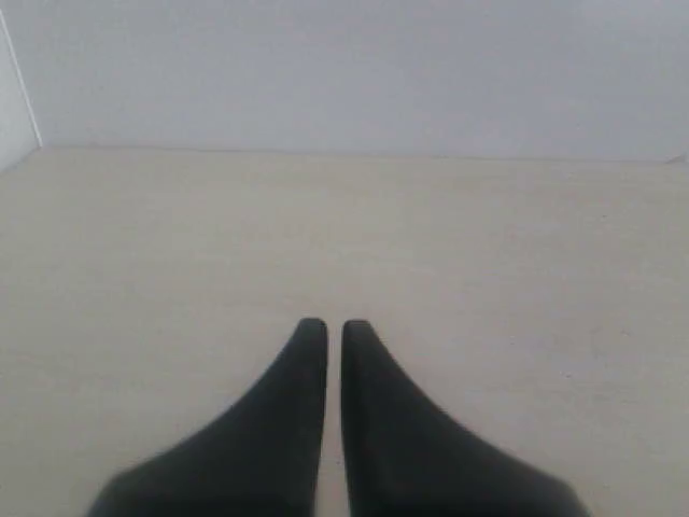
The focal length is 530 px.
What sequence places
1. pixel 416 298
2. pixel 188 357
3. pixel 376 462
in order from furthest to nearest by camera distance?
1. pixel 416 298
2. pixel 188 357
3. pixel 376 462

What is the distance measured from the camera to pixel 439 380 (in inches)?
13.97

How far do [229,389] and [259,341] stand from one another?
0.046m

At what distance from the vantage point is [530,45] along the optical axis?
0.573 m

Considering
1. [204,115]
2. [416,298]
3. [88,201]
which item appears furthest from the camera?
[204,115]

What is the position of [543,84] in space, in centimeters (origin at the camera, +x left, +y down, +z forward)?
(-22.4, -16.8, 59.6)

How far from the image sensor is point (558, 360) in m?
0.370

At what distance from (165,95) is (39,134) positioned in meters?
0.184

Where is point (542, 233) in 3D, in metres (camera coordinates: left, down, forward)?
(-0.192, -0.001, 0.511)

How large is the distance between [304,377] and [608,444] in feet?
0.968

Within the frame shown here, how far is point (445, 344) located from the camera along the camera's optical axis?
15.12 inches

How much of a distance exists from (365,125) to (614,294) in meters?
0.335

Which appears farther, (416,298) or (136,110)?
(136,110)

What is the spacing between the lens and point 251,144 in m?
0.667

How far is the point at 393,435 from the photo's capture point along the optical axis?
7.0cm

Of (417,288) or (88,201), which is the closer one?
(417,288)

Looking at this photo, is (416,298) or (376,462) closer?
(376,462)

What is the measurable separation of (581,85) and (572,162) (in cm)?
9.4

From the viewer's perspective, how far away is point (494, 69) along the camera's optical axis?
590mm

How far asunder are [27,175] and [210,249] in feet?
0.968

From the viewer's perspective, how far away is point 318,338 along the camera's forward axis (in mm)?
105

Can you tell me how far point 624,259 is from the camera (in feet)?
1.553

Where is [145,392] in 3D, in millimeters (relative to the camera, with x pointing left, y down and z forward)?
(129, 103, 350)
